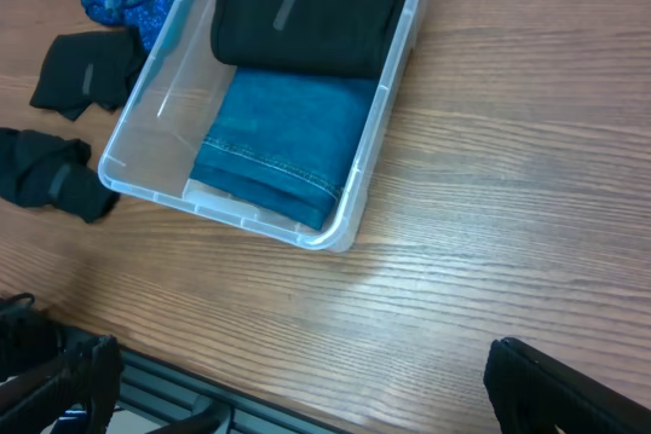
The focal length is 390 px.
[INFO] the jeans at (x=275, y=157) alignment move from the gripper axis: left: 0.033 m, then down: 0.053 m
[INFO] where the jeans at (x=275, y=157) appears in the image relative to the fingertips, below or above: above
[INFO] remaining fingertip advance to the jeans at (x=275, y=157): 0.355 m
